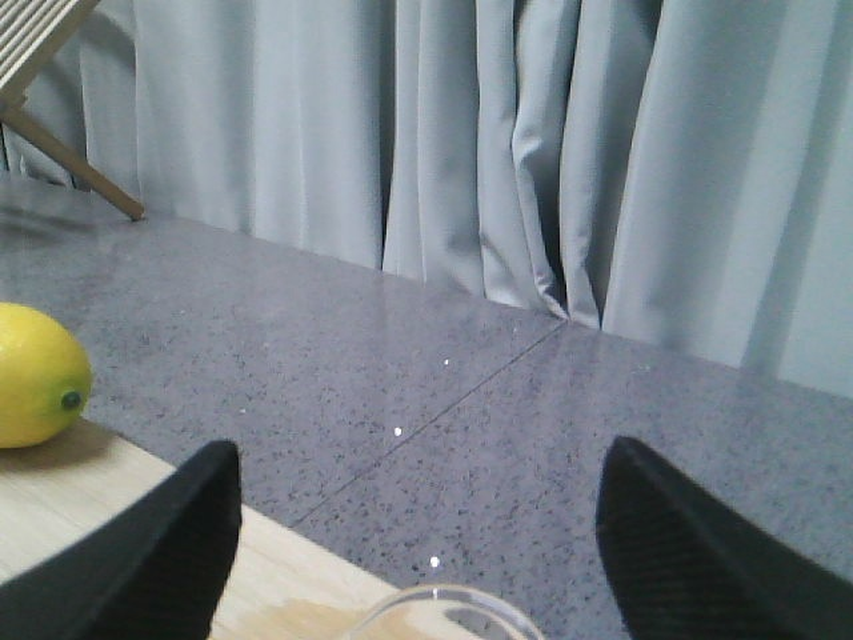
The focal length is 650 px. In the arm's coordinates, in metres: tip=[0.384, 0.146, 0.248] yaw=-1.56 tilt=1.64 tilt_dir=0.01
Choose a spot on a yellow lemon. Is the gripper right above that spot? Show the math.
Yellow lemon: at (35, 372)
Spot straight below the gripper: below the picture
Error right in the picture ≈ -0.165 m
Error up in the picture ≈ 0.158 m
Picture right, in the arm's axes = (cos(yaw), sin(yaw)) = (cos(-1.56), sin(-1.56)) = (0.011, -1.000)
Picture up, in the arm's axes = (-sin(yaw), cos(yaw)) = (1.000, 0.011)
Move = error right · picture right + error up · picture up = -0.165 · (0.011, -1.000) + 0.158 · (1.000, 0.011) = (0.156, 0.167) m
Target = tip + move = (0.384, 0.146) + (0.156, 0.167) = (0.540, 0.313) m
Length of the move = √(0.156² + 0.167²) = 0.229 m
Lined up (within 0.02 m)? 0.229 ≥ 0.02, so no
